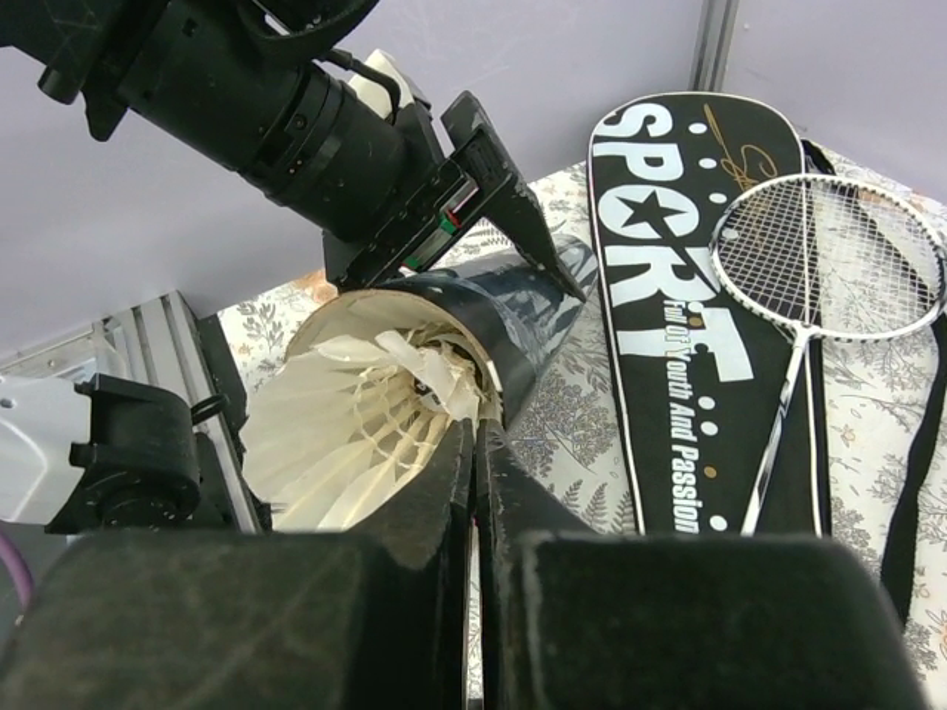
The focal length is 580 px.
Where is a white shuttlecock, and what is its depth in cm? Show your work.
Position in the image: (357, 413)
Edges: (258, 496), (450, 336)
Apparent size = √((450 - 258)² + (496 - 336)²) = 250 px
Physical size ≈ 6.8 cm
Distance from the camera = focal length · physical size / apparent size = 580 · 6.8 / 250 = 15.8 cm
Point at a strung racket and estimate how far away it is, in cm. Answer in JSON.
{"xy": [826, 274], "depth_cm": 54.3}
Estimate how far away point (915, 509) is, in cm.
38.4
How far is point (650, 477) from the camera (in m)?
0.406
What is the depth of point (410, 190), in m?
0.249
